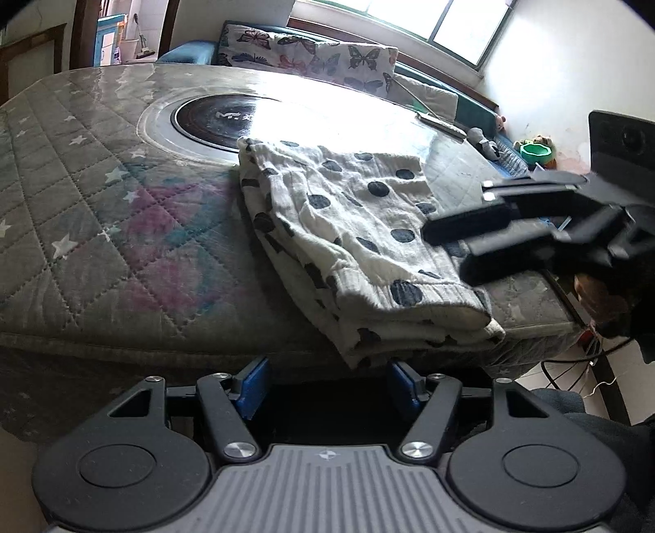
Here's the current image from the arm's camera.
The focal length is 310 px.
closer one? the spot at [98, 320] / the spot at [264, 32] the spot at [98, 320]
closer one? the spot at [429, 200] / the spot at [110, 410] the spot at [110, 410]
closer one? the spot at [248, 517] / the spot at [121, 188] the spot at [248, 517]
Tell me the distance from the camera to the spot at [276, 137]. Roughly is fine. approx. 0.36 metres
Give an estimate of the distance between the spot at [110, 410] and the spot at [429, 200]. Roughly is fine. approx. 0.31 metres
